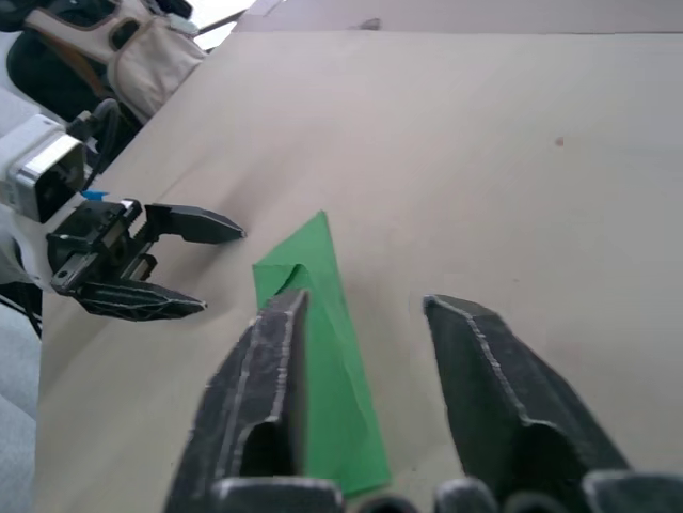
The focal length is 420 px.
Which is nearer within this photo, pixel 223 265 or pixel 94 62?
pixel 223 265

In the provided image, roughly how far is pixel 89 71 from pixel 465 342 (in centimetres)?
117.7

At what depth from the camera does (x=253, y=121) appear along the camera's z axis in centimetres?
40.3

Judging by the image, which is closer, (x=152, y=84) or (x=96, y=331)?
(x=96, y=331)

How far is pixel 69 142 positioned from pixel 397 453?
223mm

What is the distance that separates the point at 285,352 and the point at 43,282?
0.824 ft

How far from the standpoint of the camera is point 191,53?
977 millimetres

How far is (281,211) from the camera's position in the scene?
28.9 cm

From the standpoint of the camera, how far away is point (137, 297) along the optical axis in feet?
0.799

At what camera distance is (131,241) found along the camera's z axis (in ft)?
0.903

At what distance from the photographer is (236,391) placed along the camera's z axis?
62 millimetres

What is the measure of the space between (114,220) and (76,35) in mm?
907

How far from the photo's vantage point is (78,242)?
0.794 feet

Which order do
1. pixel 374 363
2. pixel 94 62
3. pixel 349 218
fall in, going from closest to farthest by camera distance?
1. pixel 374 363
2. pixel 349 218
3. pixel 94 62

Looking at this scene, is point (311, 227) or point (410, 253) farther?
point (311, 227)

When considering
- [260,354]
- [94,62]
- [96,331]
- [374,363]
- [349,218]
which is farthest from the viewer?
[94,62]

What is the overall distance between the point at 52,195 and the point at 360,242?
17.1cm

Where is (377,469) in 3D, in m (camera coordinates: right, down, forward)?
(0.013, 0.078, 0.150)

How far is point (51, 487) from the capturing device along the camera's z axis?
0.278 m

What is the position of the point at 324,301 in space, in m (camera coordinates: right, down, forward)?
(-0.009, 0.024, 0.209)

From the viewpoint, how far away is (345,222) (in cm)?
23.9

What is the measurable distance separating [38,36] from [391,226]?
1088mm

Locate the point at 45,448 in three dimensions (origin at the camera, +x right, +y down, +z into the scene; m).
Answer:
(-0.223, 0.146, 0.310)
